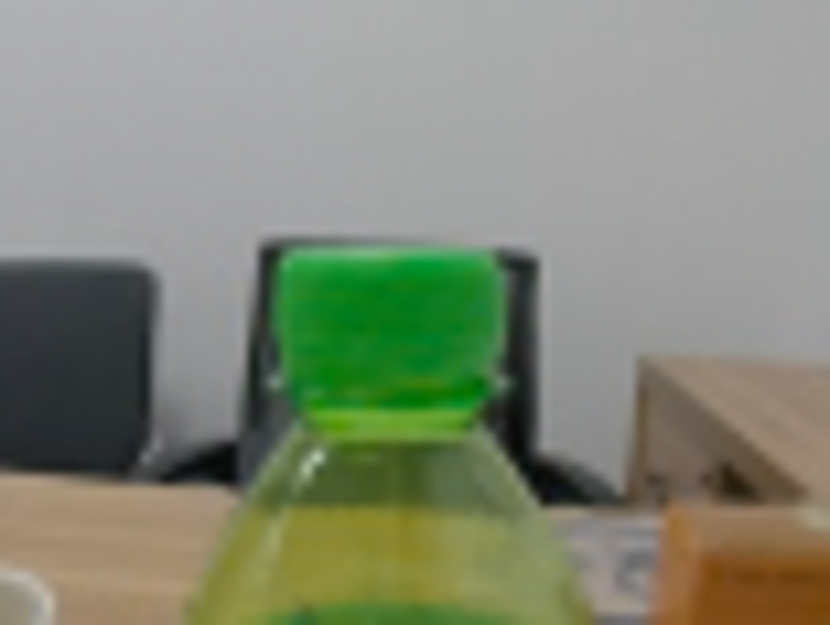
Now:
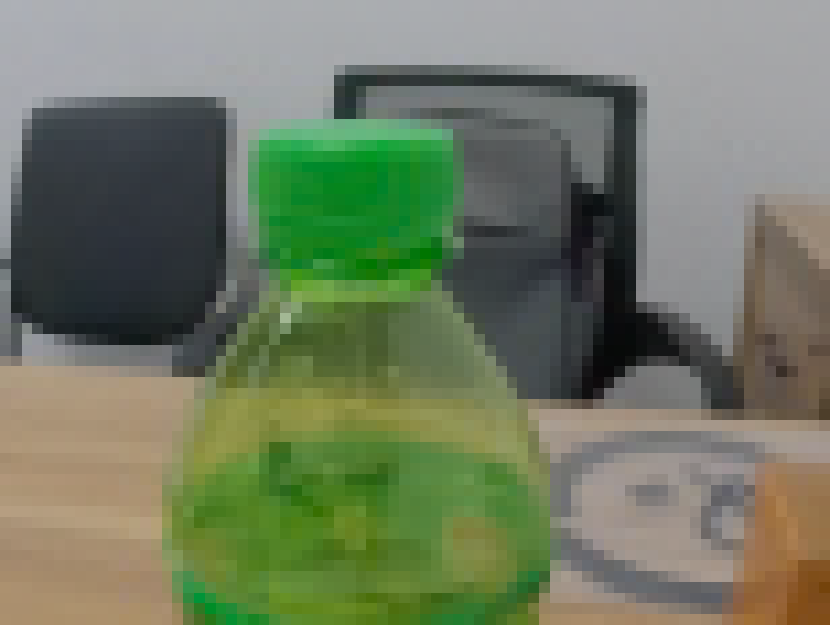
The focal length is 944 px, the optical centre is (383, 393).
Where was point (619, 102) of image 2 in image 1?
[518, 271]
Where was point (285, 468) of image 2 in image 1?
moved
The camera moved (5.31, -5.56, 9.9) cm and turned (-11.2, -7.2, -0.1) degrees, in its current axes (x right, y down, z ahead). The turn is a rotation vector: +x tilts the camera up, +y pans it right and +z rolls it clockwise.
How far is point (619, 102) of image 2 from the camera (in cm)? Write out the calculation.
Match in image 1: (518, 271)
Lens distortion: too large to triangulate
Estimated depth ≈ 118.3 cm
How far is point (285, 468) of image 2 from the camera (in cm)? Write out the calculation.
Match in image 1: it moved, so can't triangulate
Estimated depth ≈ 12.8 cm
